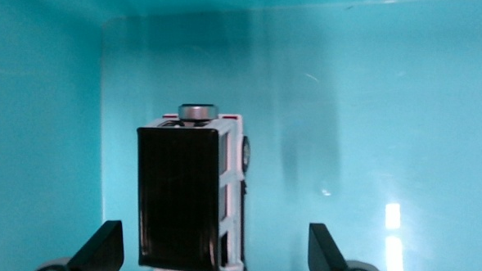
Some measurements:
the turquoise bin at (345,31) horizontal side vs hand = right
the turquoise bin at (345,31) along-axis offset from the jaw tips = 5.7 cm
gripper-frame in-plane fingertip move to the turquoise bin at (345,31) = 8.2 cm right, 10.8 cm up
